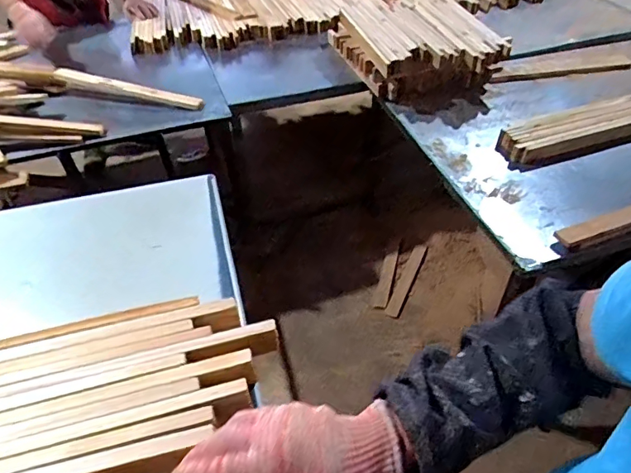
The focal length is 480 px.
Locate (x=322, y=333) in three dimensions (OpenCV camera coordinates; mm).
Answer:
(28, 347, 1700)

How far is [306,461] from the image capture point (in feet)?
1.178

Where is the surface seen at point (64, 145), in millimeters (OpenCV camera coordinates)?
(-697, -252, 1351)

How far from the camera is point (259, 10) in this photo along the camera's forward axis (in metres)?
2.010

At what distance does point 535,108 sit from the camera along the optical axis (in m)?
1.601

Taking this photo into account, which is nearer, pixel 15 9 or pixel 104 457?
pixel 104 457

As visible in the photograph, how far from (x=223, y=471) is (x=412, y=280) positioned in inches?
61.23

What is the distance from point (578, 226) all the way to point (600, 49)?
4.239 feet

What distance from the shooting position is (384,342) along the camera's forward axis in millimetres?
1666

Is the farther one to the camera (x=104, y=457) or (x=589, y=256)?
(x=589, y=256)

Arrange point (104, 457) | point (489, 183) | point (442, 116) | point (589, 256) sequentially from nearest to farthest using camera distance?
1. point (104, 457)
2. point (589, 256)
3. point (489, 183)
4. point (442, 116)

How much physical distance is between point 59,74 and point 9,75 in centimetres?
19.2

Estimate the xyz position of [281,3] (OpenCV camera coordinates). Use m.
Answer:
(-0.148, -1.033, 2.123)

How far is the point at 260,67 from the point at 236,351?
150.1 cm

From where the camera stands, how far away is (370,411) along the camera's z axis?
407 millimetres

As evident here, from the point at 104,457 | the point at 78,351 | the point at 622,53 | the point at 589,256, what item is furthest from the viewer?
the point at 622,53

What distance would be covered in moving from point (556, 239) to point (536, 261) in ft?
0.280

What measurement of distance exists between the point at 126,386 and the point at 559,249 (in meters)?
0.969

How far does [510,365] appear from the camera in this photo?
15.78 inches

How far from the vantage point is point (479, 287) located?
1694 millimetres

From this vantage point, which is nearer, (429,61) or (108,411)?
(108,411)

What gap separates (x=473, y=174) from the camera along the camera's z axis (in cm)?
128.8

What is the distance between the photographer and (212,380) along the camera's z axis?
0.536 meters
